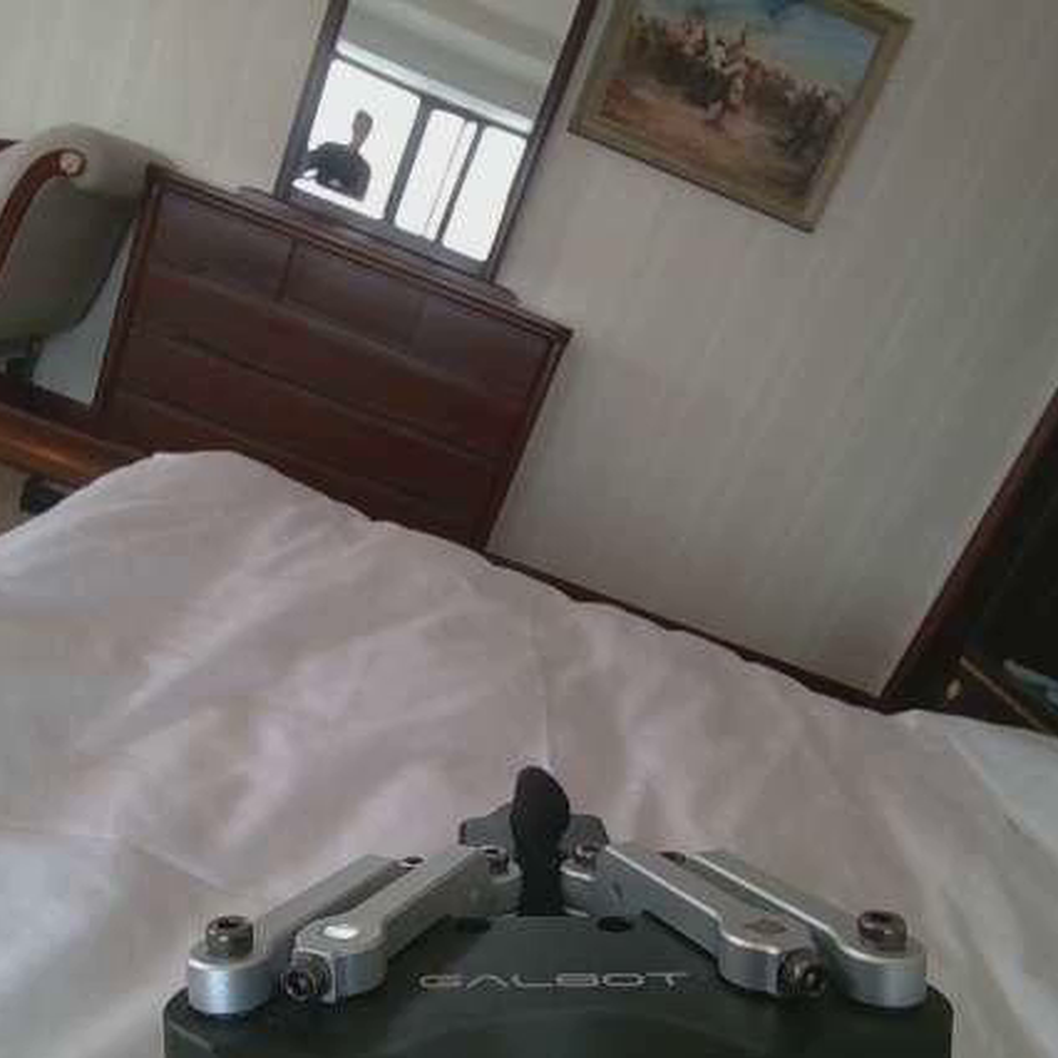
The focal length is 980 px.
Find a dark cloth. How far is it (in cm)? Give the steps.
Pixel: (343, 172)
Opposite edges: (308, 155), (368, 179)
Size in pixels = √((368 - 308)² + (179 - 155)²) = 65 px
Physical size ≈ 18.6 cm
Depth = focal length × physical size / size in pixels = 980 × 18.6 / 65 = 280.4 cm
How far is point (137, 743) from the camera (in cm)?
61.2
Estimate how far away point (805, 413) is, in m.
3.161
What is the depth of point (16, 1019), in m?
0.398
